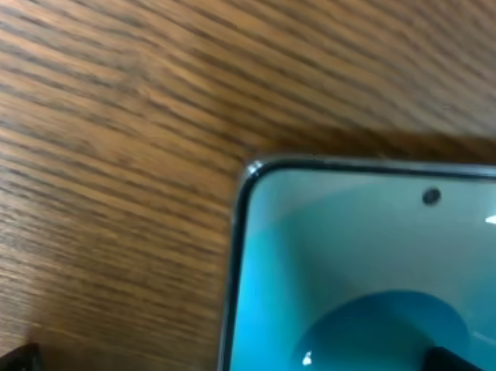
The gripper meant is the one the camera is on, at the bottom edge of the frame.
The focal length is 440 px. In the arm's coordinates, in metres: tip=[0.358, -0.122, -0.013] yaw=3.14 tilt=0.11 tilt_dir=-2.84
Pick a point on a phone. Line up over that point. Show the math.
Phone: at (401, 257)
Spot straight below the gripper: (233, 368)
Offset right in the image ≈ 0.033 m
Offset up in the image ≈ 0.028 m
Image right, in the arm's axes = (cos(yaw), sin(yaw)) = (cos(3.14), sin(3.14)) = (-1.000, 0.002)
Image up, in the arm's axes = (-sin(yaw), cos(yaw)) = (-0.002, -1.000)
Move = offset right × image right + offset up × image up = 0.033 × (-1.000, 0.002) + 0.028 × (-0.002, -1.000) = (-0.033, -0.028) m
Target = tip + move = (0.358, -0.122) + (-0.033, -0.028) = (0.325, -0.150) m
Length of the move = √((-0.033)² + (-0.028)²) = 0.043 m
Lined up before moving (within 0.02 m)? 0.043 ≥ 0.02, so no
